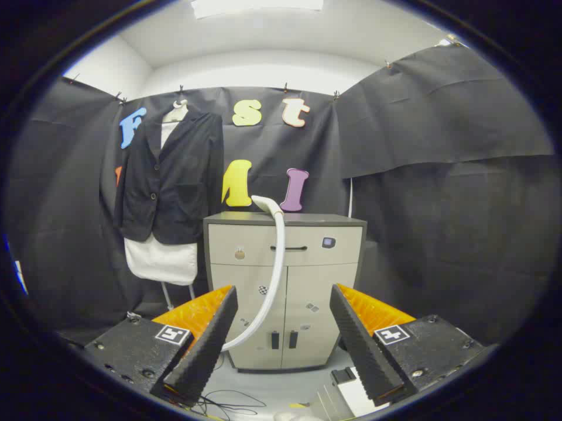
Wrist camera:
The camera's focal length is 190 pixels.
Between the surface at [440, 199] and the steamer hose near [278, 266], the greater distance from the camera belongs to the surface at [440, 199].
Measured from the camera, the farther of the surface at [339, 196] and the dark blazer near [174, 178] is the surface at [339, 196].
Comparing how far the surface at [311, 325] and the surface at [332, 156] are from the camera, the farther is the surface at [332, 156].
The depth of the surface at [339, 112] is 45 inches.
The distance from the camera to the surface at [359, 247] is 24 inches.
